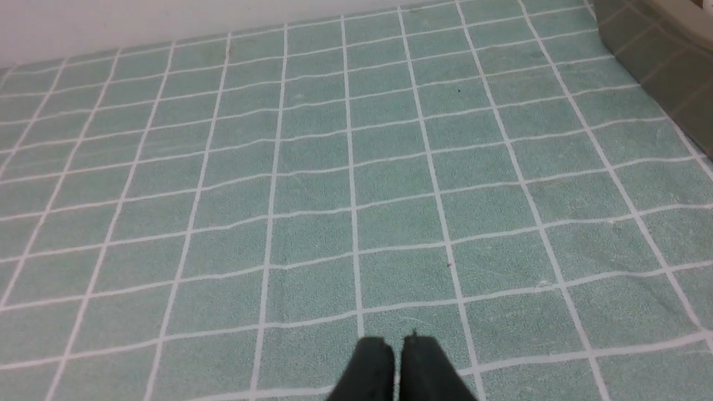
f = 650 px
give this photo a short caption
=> checked cloth seen from a gripper camera
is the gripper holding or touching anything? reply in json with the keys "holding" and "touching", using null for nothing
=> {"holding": null, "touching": null}
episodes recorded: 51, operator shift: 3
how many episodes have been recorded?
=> 51 episodes have been recorded.
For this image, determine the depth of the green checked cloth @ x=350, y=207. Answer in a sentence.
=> The depth is 14.3 inches.
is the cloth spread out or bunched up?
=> it's spread out flat, with just some slight ripples.
